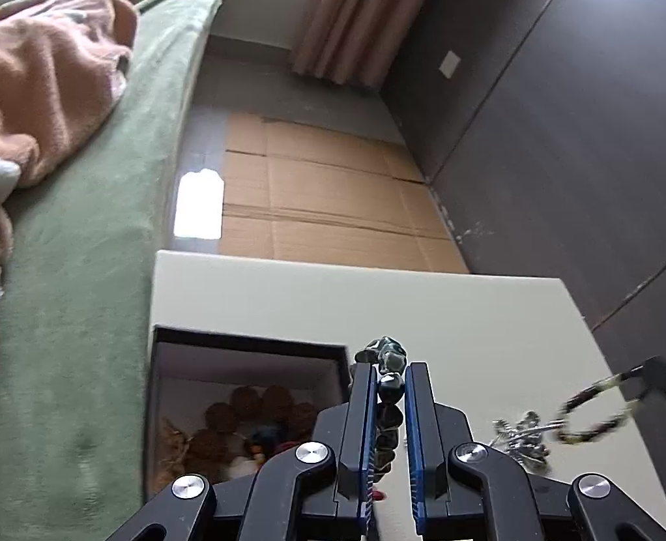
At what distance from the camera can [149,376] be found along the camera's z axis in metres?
0.17

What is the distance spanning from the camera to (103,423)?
0.635 feet

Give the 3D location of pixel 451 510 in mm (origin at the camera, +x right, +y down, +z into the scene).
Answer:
(20, 44, 62)

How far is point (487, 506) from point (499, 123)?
114.5cm

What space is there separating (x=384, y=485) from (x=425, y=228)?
1006 millimetres

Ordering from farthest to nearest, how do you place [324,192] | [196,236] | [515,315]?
[324,192], [196,236], [515,315]

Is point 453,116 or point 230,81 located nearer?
point 453,116

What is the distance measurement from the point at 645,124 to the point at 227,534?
2.964 ft

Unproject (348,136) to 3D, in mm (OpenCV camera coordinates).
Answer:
(49, -477, 1378)

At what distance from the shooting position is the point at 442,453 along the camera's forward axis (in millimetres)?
75

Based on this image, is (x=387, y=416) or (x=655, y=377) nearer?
(x=387, y=416)

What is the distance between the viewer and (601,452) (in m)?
0.28

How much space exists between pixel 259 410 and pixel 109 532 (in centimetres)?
11.5

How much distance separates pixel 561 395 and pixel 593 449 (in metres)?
0.06

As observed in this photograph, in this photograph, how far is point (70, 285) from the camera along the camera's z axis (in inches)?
9.33

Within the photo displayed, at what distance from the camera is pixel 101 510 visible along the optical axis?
16.1 cm

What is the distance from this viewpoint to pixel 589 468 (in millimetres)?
269

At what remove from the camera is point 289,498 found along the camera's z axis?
0.205 feet

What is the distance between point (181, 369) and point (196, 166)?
0.93 metres

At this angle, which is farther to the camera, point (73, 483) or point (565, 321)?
point (565, 321)

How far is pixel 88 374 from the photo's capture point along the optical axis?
0.21m

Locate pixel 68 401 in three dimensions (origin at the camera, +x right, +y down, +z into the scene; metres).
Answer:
(-0.159, 0.075, 0.191)

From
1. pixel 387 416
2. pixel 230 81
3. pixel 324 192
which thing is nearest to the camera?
pixel 387 416
